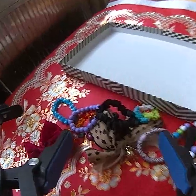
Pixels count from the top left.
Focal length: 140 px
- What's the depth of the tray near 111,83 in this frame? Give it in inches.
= 10.5
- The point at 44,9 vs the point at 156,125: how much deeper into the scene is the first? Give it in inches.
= 11.2
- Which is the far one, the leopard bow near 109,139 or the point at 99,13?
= point at 99,13
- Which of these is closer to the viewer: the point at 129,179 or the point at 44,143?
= point at 129,179
